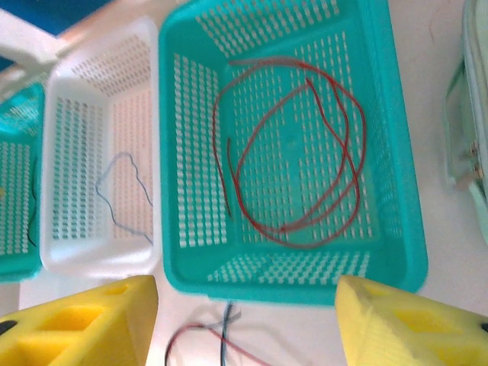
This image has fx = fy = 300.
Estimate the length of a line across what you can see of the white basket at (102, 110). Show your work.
Real span ≈ 35.1 cm
Opposite edges: (101, 39), (101, 277)
Span in the image = 277 − 39 = 238 px
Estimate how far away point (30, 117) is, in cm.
63.5
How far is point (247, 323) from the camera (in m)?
0.398
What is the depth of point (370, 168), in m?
0.338
